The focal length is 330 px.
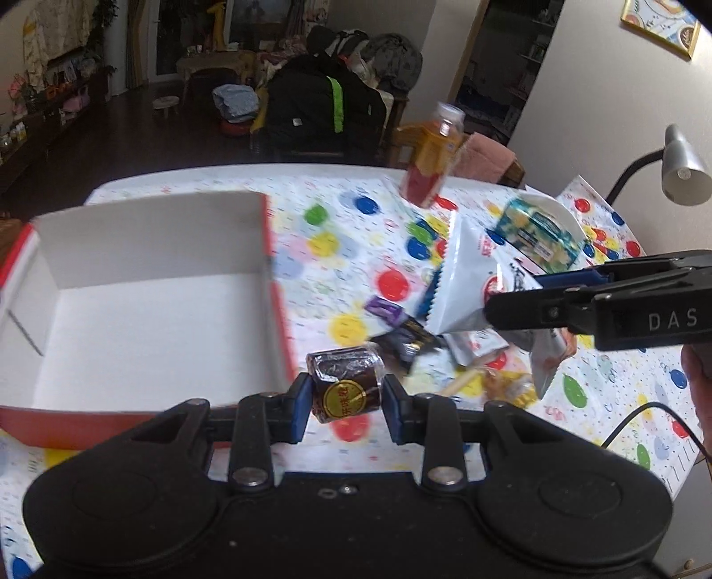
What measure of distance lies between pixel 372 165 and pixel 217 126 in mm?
1412

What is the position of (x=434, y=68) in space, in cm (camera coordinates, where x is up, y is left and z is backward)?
(152.7, -56.0, -172.2)

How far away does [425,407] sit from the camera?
0.101m

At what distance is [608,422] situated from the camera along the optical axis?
32.9cm

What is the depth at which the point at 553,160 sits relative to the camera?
3.188ft

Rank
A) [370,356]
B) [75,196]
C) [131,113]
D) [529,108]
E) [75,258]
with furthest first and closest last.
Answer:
[131,113], [75,196], [529,108], [75,258], [370,356]

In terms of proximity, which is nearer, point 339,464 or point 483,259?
point 483,259

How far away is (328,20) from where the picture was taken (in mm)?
3154

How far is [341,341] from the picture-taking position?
1.124 ft

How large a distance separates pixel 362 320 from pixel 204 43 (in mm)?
4571

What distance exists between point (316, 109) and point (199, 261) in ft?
5.431

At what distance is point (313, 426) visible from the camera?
278 mm

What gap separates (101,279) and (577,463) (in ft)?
1.430

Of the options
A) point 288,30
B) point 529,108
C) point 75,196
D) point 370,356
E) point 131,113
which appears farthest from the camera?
point 288,30

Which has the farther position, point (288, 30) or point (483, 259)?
point (288, 30)

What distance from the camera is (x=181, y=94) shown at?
8.883 feet

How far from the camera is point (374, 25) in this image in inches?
82.61

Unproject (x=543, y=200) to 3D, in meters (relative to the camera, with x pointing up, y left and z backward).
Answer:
(0.177, -0.336, -0.485)

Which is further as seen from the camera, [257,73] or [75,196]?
[257,73]

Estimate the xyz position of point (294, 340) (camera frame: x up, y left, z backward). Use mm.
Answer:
(-37, 56, -332)

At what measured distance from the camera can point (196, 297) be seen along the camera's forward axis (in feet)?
1.118

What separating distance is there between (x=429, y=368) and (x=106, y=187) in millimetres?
588

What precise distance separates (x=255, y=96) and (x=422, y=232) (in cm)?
230.7
